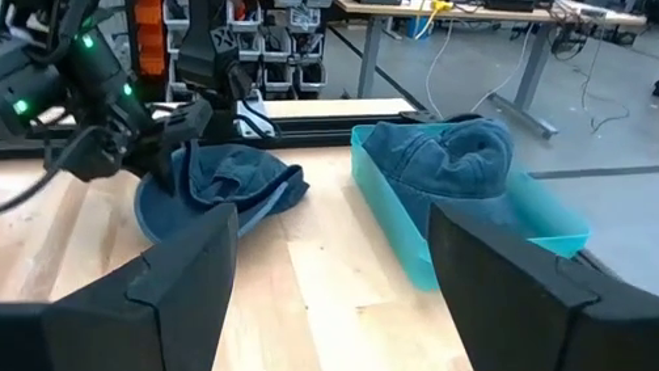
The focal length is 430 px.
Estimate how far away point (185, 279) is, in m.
0.07
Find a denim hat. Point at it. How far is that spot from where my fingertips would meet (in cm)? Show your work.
Where the fingertips would meet: at (329, 219), depth ≈ 10.9 cm
Denim hat: at (236, 175), depth ≈ 55.0 cm
Forward = object depth - fingertip depth = 55.0 - 10.9 = 44.1 cm
Right of the fingertips ≈ -7.8 cm
Down from the fingertips ≈ 1.8 cm
Distance = √(forward² + right² + down²) = √(44.1² + (-7.8)² + 1.8²) = 44.8 cm
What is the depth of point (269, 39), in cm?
225.2
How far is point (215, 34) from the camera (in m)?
0.56
